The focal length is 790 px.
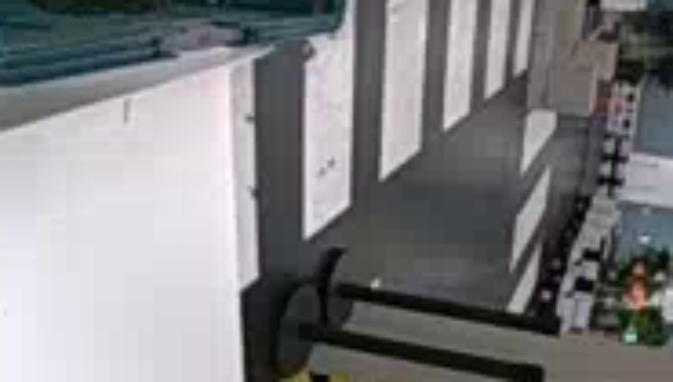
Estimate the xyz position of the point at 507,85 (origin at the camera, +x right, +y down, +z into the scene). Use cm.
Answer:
(126.8, -77.4, 573.3)

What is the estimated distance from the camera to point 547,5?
653.2cm

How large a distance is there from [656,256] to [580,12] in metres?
4.90

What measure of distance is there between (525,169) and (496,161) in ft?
4.99

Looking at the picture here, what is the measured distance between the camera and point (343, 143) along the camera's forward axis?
299.5cm

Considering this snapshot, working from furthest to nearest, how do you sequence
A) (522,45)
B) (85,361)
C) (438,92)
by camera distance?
(522,45), (438,92), (85,361)

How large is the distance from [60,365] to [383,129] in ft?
9.47

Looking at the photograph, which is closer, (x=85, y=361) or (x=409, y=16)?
(x=85, y=361)

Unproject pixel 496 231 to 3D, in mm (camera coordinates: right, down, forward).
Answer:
(1300, 323, 6243)

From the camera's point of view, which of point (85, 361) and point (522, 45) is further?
point (522, 45)

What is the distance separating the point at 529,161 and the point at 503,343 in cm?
432.8

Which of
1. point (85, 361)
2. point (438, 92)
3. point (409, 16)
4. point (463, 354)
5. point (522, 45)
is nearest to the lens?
point (85, 361)

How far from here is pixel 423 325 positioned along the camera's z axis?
11.012 feet

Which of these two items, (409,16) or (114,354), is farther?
(409,16)

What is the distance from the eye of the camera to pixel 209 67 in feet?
2.13

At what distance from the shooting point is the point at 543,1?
21.224 ft

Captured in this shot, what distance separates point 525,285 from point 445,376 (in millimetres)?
5992

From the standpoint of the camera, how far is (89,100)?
20.36 inches

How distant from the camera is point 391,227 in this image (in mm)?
3684

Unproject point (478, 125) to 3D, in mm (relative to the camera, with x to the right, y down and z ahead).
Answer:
(932, -423, 5078)

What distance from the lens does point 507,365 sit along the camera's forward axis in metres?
2.45

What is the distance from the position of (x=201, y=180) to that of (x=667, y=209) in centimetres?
1538.8

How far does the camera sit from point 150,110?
0.62 m
